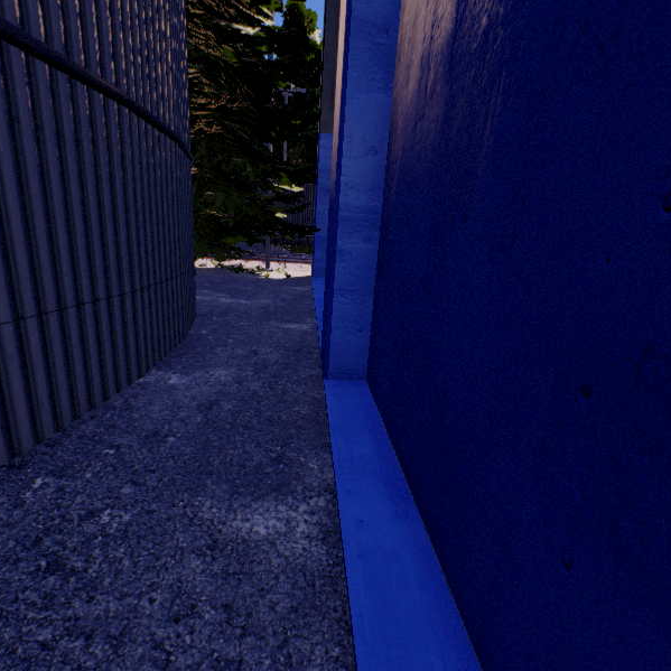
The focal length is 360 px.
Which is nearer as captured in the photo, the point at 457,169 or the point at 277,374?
the point at 457,169

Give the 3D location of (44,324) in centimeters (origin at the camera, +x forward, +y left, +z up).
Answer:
(274, 219, 9)

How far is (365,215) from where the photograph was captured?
3.74 m

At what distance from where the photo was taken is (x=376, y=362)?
3679mm

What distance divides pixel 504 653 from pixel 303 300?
326 inches

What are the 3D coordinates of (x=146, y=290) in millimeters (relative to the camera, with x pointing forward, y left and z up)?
(4060, 2122, 505)

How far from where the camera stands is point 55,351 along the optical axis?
9.40ft

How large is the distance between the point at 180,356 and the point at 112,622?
3486mm

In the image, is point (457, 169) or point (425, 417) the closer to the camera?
point (457, 169)

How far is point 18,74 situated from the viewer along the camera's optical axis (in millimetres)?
2366

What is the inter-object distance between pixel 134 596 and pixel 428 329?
79.9 inches

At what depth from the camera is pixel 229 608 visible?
1.68 metres

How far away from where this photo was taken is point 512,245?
4.38 ft

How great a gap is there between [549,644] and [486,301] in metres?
1.16

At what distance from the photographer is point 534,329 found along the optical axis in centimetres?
119

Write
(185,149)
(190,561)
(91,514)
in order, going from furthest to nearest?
(185,149) > (91,514) > (190,561)

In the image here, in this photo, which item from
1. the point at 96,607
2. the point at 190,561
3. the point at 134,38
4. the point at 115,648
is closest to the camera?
the point at 115,648

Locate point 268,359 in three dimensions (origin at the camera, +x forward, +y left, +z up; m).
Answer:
(4.90, 0.91, -0.32)

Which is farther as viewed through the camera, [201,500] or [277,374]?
[277,374]

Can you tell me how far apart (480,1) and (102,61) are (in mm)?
3113

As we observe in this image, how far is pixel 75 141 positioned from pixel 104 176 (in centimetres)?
37

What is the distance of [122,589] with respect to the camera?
1742 mm

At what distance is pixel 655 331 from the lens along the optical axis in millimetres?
778
